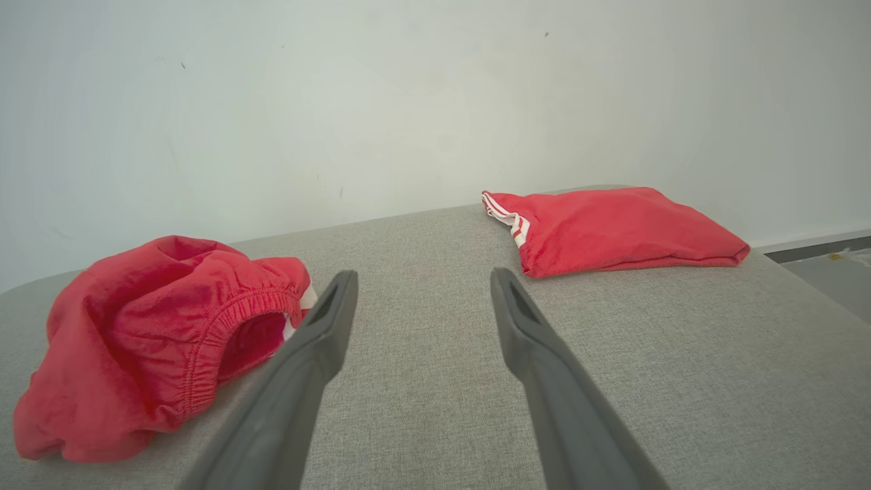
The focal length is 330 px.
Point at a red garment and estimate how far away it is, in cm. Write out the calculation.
Pixel: (167, 318)
Endpoints: (97, 262), (197, 413)
Apparent size = √((197 - 97)² + (413 - 262)²) = 181 px
Physical size ≈ 11.3 cm
Depth = focal length × physical size / apparent size = 330 × 11.3 / 181 = 20.6 cm
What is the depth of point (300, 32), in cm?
49.9
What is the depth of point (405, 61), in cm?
52.6
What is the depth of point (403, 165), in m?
0.609
